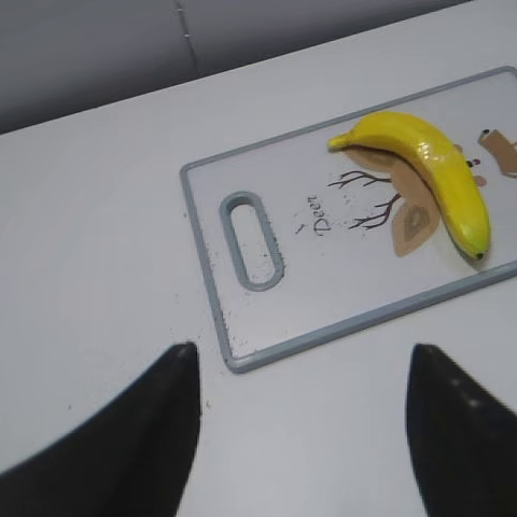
[request] To end up at the cutting board at pixel (323,245), should the plastic banana be nudged left or right?
[reply] left
[request] can you tell me if the plastic banana is down or up from the cutting board at pixel (323,245) in the picture?
[reply] up
[request] Does 800 mm of forward motion undershoot the plastic banana, in terms of where the gripper's fingertips end up?
[reply] No
[request] Would the fingertips end up beyond the cutting board at pixel (323,245) if the gripper moved forward exactly 220 mm?
[reply] No
